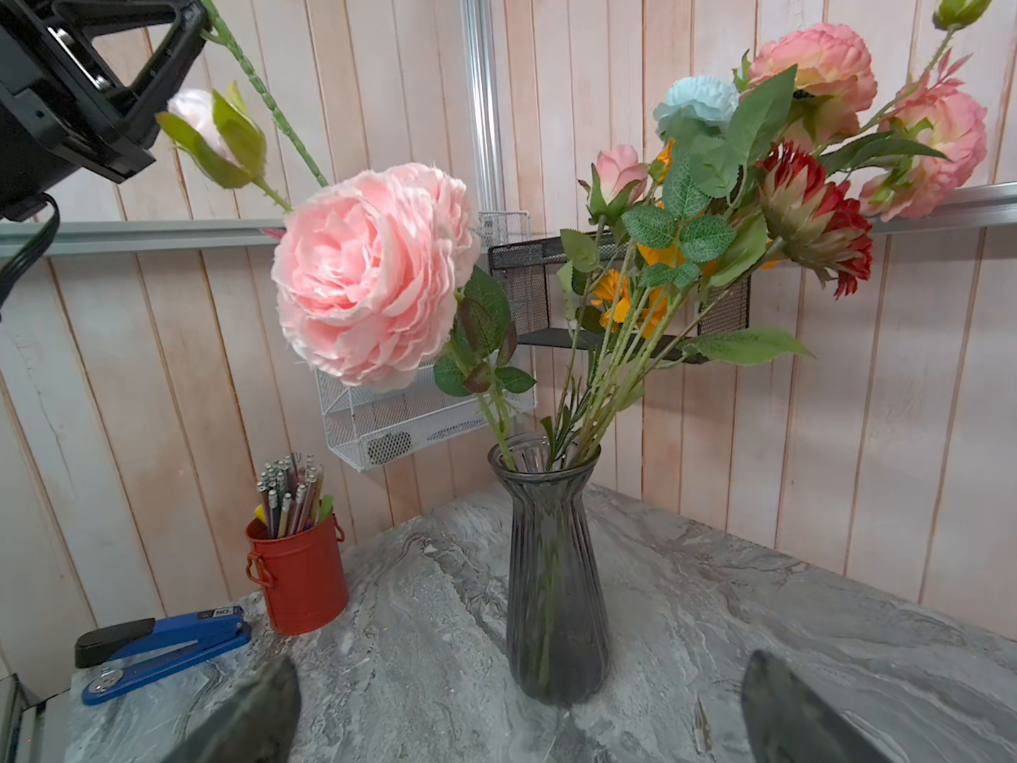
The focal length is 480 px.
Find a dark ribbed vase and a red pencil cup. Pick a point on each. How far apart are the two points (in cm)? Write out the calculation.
Dark ribbed vase: at (554, 616), depth ≈ 41.0 cm
Red pencil cup: at (293, 565), depth ≈ 53.3 cm
Difference across the image ≈ 28.4 cm
Depth difference = 53.3 - 41.0 = 12.3 cm
Distance = √(difference across the image² + depth difference²) = √(28.4² + 12.3²) = 30.9 cm
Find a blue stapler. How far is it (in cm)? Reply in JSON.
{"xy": [208, 633], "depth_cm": 52.6}
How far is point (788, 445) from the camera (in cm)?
59.2
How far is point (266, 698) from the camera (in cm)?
8.2
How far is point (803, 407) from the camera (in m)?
0.571
